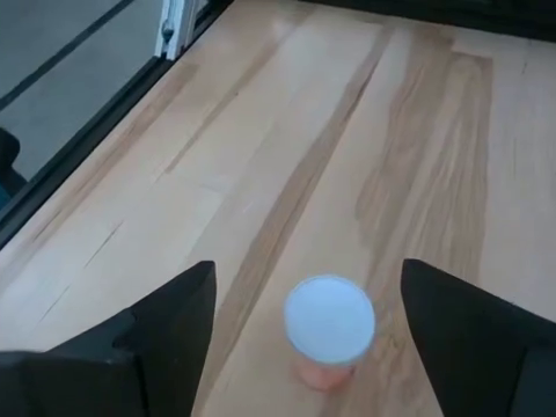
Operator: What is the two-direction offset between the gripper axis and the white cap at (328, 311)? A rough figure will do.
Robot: 1 centimeter to the right, 1 centimeter down
